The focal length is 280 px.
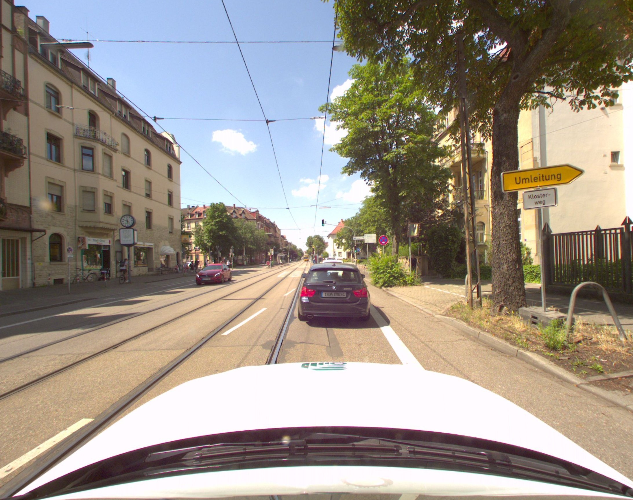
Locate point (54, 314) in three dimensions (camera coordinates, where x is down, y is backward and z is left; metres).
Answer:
(2.13, -9.43, 8.71)

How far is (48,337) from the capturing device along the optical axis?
6.10 meters

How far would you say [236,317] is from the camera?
755cm

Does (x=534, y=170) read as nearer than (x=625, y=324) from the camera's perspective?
Yes

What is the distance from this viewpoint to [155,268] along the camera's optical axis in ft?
106

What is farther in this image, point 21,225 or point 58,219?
point 58,219

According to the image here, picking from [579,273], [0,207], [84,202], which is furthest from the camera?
[84,202]

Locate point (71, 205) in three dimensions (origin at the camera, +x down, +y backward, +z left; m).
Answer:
(-3.26, -21.36, 18.32)

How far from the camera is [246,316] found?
7.58 metres

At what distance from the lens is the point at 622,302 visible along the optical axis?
729 cm

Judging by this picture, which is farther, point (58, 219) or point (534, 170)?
point (58, 219)

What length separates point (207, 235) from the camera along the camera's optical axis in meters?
55.6

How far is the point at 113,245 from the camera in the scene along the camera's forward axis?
25553 mm

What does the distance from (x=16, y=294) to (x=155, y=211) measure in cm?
1974

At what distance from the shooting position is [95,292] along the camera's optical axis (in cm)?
1629

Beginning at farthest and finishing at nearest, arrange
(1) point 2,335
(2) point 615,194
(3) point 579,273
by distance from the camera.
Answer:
(2) point 615,194
(3) point 579,273
(1) point 2,335

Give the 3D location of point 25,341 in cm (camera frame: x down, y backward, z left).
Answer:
(184, -577, 593)

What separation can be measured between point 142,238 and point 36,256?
11989 mm

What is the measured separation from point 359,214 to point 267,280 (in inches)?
1421

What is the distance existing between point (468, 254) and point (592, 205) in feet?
56.8

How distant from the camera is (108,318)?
8084 millimetres

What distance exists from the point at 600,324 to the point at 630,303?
333cm

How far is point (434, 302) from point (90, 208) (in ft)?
84.6
